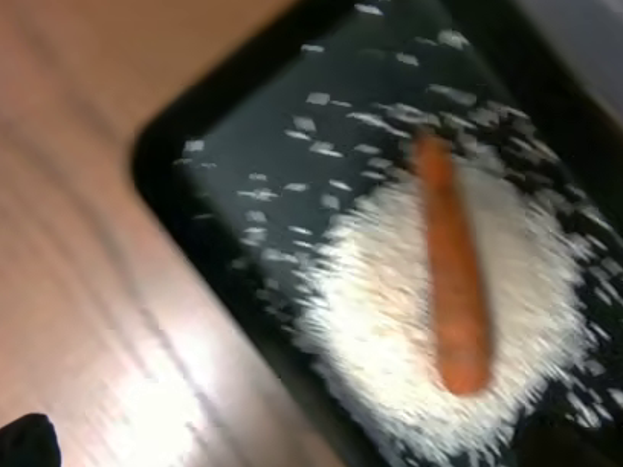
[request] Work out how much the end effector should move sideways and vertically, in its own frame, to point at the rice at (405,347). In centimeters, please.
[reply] Aligning the claw with the rice at (405,347) in the gripper frame takes 6.3 centimeters right and 8.0 centimeters down.
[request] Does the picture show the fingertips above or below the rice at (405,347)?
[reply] The fingertips appear below the rice at (405,347) in the picture.
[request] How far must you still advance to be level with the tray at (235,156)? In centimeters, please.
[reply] Something like 19.0 centimeters.
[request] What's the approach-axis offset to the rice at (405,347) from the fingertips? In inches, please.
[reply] 5.6 inches in the pointing direction.
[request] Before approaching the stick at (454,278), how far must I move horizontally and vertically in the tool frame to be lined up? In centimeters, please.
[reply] It's 8.1 centimeters right and 3.7 centimeters down in the gripper's frame.
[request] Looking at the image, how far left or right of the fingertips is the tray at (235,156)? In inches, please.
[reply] My estimate is 1.0 inches left.
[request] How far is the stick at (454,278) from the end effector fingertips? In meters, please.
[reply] 0.163 meters in a straight line.
